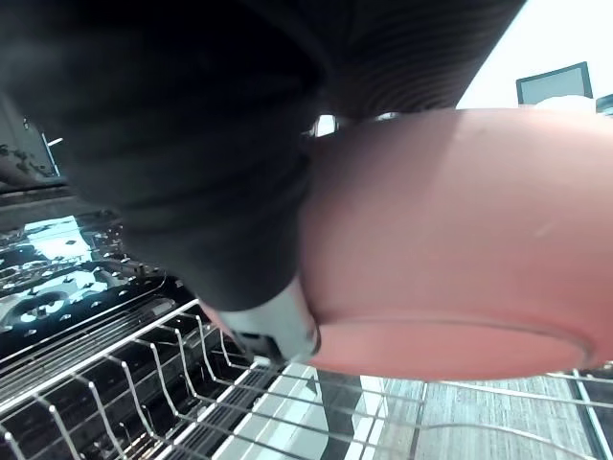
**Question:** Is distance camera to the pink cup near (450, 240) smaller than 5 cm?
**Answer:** nope

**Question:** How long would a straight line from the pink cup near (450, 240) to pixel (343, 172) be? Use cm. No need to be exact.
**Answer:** around 4 cm

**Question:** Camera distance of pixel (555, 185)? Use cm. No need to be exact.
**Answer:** around 8 cm

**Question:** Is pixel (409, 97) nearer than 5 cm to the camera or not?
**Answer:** nope

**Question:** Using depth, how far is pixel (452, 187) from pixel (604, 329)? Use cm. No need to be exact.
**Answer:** around 6 cm

